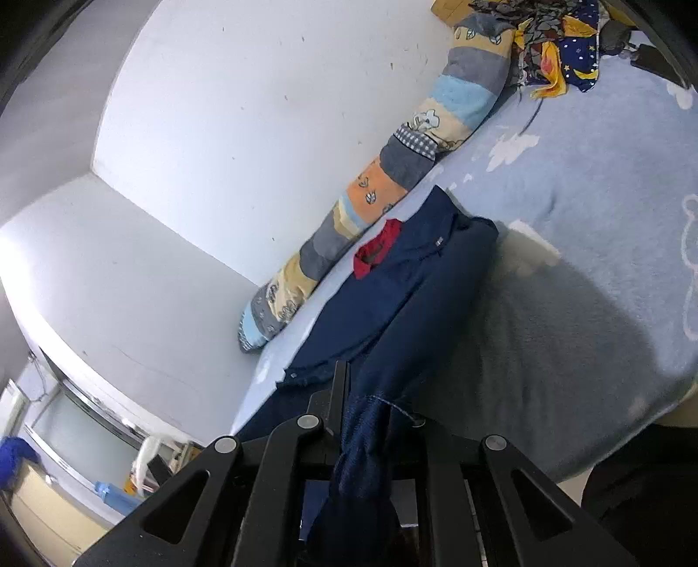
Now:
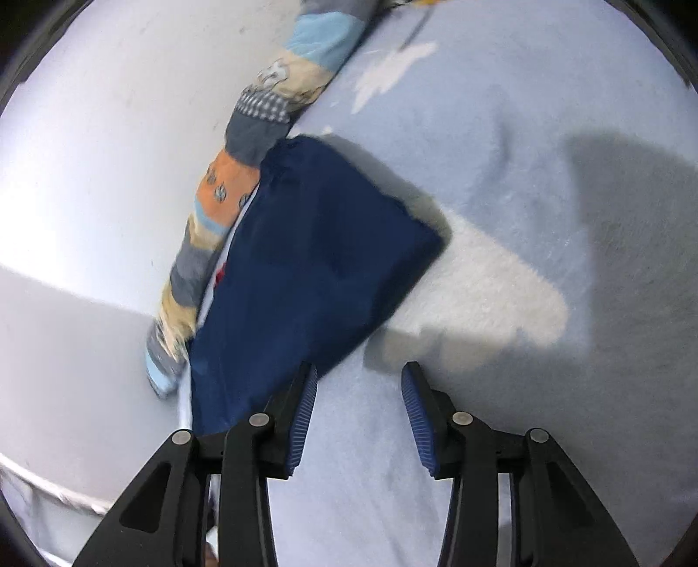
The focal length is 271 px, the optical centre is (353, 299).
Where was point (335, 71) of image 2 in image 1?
[473, 130]
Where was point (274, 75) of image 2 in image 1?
[428, 121]
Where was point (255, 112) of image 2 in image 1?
[412, 146]
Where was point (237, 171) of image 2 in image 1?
[388, 185]
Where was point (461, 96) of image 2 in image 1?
[542, 181]
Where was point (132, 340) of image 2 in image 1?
[231, 298]
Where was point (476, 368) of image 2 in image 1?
[532, 269]
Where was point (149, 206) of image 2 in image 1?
[284, 191]
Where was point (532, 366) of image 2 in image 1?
[548, 266]
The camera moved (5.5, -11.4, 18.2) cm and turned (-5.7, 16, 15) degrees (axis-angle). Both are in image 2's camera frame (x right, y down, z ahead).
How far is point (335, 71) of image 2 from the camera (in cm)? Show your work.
Same point in image 1: (473, 130)
Lens distortion: too large to triangulate
Estimated depth ~ 35.9 cm
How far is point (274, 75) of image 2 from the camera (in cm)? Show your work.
Same point in image 1: (428, 121)
Lens distortion: too large to triangulate
Estimated depth ~ 37.2 cm
